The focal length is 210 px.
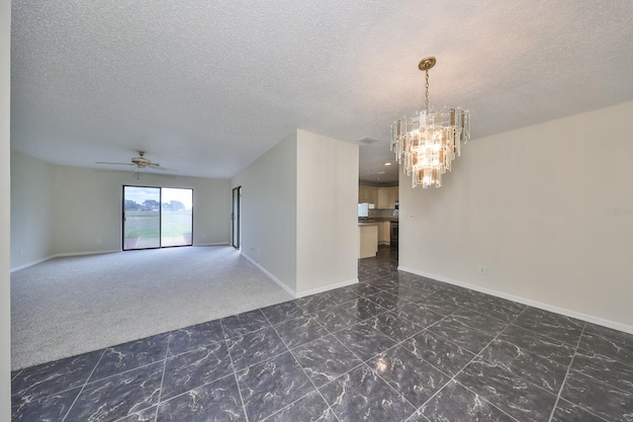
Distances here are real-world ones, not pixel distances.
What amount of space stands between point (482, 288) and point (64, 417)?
4.62 meters

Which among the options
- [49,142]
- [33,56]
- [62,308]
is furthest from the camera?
[49,142]

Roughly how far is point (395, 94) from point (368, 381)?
8.47 ft

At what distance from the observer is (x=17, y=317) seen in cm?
247

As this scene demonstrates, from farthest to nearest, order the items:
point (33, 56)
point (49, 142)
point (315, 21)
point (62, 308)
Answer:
point (49, 142) > point (62, 308) > point (33, 56) > point (315, 21)

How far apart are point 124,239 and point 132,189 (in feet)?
5.18

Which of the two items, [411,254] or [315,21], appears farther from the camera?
[411,254]

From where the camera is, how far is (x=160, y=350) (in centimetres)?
195

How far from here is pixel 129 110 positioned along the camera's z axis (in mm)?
2566

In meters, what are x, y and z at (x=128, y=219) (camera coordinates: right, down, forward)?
(-5.95, 0.26, 6.67)

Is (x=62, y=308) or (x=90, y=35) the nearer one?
(x=90, y=35)

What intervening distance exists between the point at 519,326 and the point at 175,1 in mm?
4139

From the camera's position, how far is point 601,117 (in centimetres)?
236

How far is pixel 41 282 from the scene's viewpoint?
11.9 feet

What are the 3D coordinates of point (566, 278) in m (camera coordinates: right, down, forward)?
(3.13, 0.85, 2.59)

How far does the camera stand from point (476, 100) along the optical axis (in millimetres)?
2248

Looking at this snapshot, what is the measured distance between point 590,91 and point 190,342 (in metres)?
4.64

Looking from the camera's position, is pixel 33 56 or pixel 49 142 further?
pixel 49 142

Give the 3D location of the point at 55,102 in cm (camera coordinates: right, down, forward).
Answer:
(-294, -122, 238)

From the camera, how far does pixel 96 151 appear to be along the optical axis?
431 centimetres

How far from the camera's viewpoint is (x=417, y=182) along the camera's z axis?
2.19 metres

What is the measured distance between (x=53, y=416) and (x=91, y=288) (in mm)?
2880

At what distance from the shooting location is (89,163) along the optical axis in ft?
17.9
